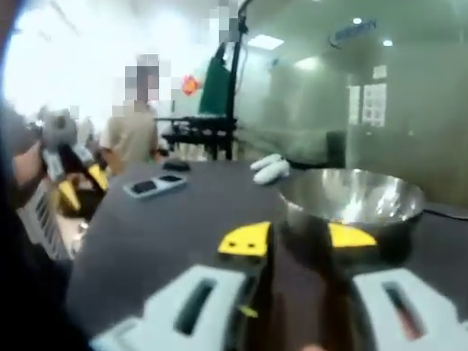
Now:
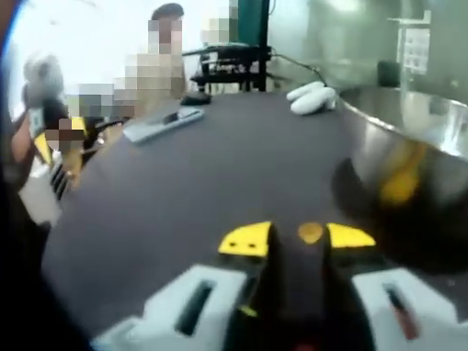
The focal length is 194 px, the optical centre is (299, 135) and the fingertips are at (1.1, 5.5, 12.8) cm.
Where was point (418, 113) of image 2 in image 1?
[335, 187]
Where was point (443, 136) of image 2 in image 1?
[351, 201]
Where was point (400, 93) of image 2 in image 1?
[323, 173]
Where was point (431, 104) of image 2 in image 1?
[345, 178]
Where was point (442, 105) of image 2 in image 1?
[352, 177]
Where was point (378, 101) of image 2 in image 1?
[306, 183]
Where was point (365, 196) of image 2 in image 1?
[306, 243]
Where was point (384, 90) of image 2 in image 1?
[313, 173]
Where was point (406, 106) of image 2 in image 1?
[326, 182]
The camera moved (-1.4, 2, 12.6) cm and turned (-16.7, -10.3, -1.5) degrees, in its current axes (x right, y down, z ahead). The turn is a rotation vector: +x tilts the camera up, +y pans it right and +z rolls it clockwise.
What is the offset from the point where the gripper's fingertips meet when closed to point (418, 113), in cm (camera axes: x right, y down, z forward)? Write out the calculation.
In image 1: (335, 187)
Lens distortion: too large to triangulate
Depth by eye ~ 18.9 cm
Right of the camera ~ 13.5 cm
Down from the camera ~ -2.5 cm
Offset = (right, down, depth) - fingertips = (13.5, -2.5, 18.9) - (1.1, 5.5, 12.8) = (12.4, -8.0, 6.1) cm
Between the fingers? no
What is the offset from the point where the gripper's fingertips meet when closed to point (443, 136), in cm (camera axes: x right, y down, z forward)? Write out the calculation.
In image 1: (351, 201)
Lens distortion: too large to triangulate
Depth by eye ~ 17.0 cm
Right of the camera ~ 15.9 cm
Down from the camera ~ 0.1 cm
Offset = (right, down, depth) - fingertips = (15.9, 0.1, 17.0) - (1.1, 5.5, 12.8) = (14.8, -5.4, 4.2) cm
Between the fingers? no
